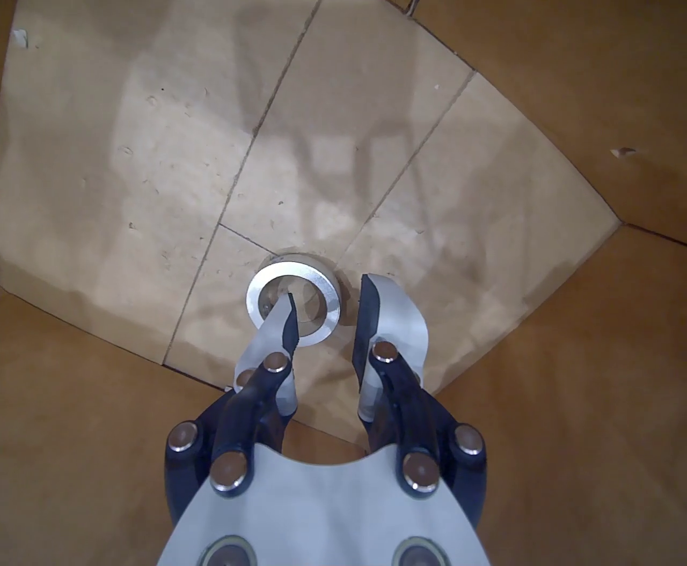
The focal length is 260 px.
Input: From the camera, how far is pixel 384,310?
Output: 9.2 cm from the camera.
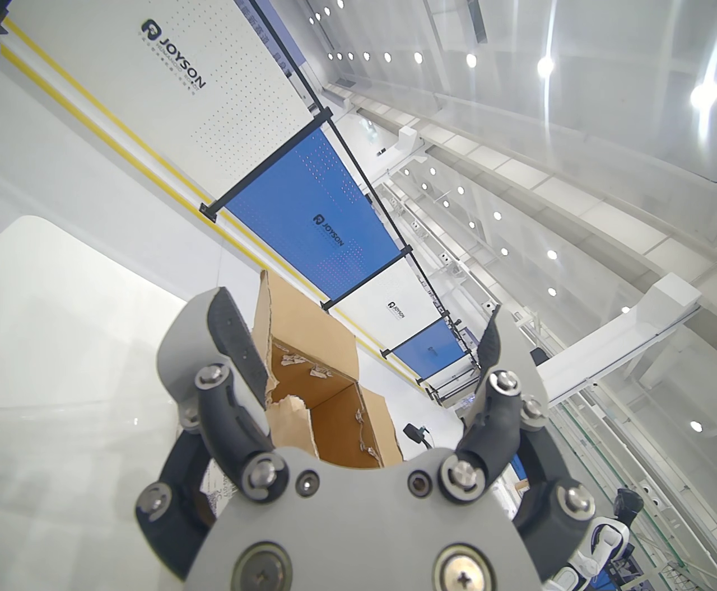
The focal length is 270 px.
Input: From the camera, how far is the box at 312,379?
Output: 55.5 cm from the camera.
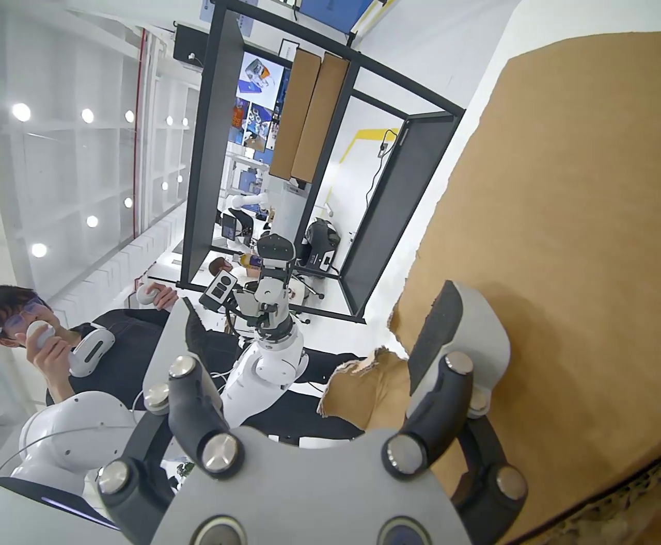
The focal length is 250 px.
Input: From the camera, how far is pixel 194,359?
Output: 8.7 cm from the camera.
